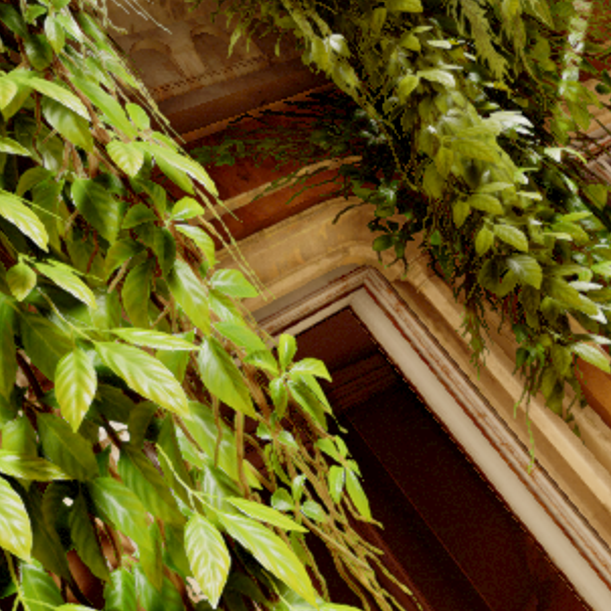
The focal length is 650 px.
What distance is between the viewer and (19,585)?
1.09 m

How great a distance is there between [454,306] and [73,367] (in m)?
1.58

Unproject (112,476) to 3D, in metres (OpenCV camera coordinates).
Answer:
(-0.38, 0.33, 1.22)

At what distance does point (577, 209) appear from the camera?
2.48 meters

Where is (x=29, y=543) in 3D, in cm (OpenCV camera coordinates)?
(-45, 39, 102)

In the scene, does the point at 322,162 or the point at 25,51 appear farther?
the point at 322,162

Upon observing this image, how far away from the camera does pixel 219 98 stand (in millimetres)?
2206

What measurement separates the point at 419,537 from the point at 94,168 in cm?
768

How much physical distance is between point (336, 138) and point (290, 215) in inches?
15.8

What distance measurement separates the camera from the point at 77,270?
4.39 ft

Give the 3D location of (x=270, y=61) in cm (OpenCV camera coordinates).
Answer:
(-14, -89, 236)

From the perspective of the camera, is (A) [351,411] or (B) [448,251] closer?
(B) [448,251]

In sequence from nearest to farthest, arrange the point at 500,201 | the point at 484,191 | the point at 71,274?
1. the point at 71,274
2. the point at 484,191
3. the point at 500,201

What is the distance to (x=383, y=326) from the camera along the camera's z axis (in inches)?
103

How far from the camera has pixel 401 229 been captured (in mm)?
2342

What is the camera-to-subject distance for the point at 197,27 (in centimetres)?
229

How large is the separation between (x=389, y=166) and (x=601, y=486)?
132cm

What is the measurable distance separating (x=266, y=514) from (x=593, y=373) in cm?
148

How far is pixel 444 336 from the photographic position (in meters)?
2.49

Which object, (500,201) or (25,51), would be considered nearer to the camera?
(25,51)

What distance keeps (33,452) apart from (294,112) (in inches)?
67.3

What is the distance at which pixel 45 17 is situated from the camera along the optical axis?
1.60 metres

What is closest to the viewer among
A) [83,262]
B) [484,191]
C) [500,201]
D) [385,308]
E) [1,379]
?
[1,379]
